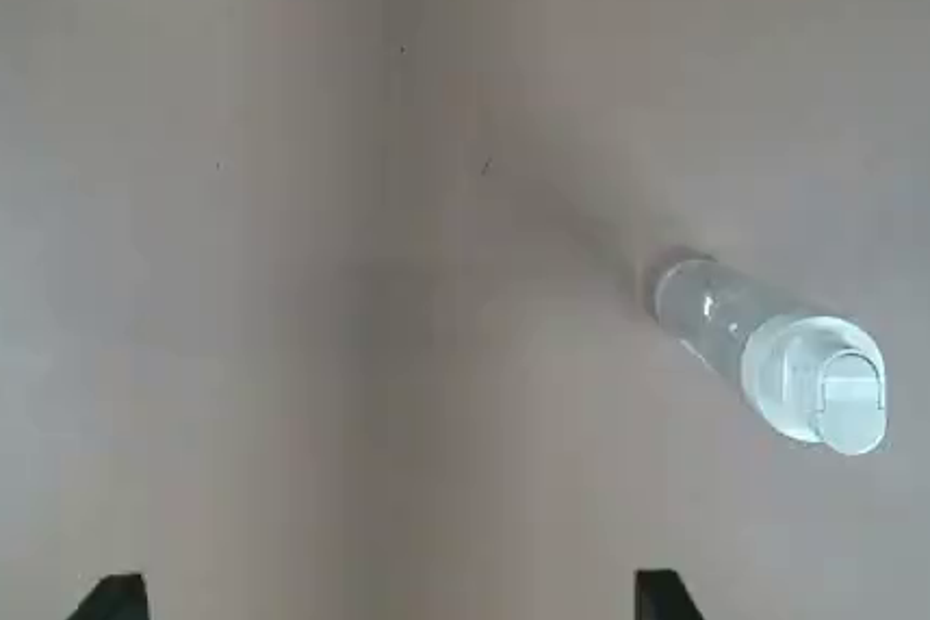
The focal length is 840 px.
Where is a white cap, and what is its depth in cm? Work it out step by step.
Pixel: (811, 367)
Endpoints: (744, 385), (885, 385)
Apparent size = 885 − 744 = 141 px
Real size ≈ 6.4 cm
Distance = focal length × real size / apparent size = 840 × 6.4 / 141 = 38.1 cm
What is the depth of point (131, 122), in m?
0.60
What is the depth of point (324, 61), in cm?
58.7
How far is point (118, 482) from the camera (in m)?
0.64
